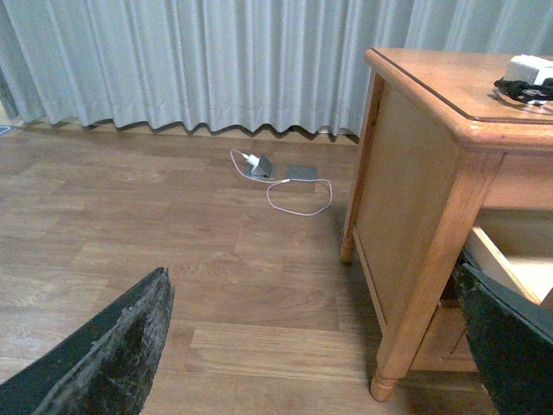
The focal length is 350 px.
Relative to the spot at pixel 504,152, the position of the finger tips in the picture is lower.
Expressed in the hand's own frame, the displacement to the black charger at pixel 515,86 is 8.6 inches right, 0.4 inches up and 10.4 inches forward.
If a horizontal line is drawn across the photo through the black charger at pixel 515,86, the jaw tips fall below it.
